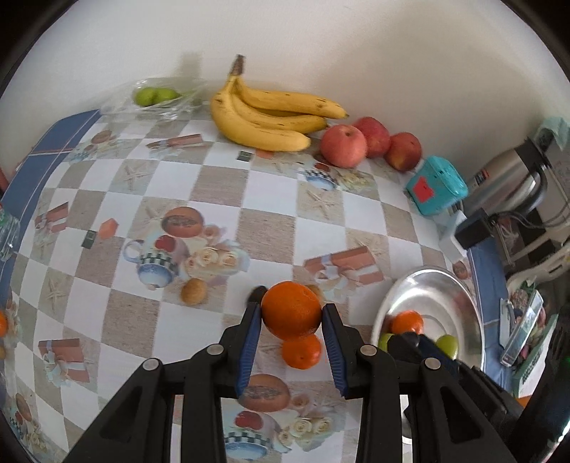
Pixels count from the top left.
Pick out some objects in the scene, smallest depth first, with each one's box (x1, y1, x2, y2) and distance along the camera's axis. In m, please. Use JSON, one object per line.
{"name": "red apple", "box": [234, 411, 263, 430], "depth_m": 0.158}
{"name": "metal bowl", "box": [371, 267, 484, 369], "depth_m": 0.257}
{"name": "yellow banana", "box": [210, 56, 311, 151], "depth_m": 0.274}
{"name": "green lime", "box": [134, 87, 158, 107], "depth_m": 0.276}
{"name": "teal container", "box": [406, 156, 468, 216], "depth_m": 0.278}
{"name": "green lime", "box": [154, 88, 181, 104], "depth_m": 0.280}
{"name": "red apple", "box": [320, 125, 367, 168], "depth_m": 0.283}
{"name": "yellow banana", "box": [236, 76, 348, 119], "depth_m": 0.288}
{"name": "yellow banana", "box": [231, 93, 327, 134], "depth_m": 0.303}
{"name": "red apple", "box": [353, 117, 391, 158], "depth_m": 0.316}
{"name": "red apple", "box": [384, 132, 422, 172], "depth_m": 0.330}

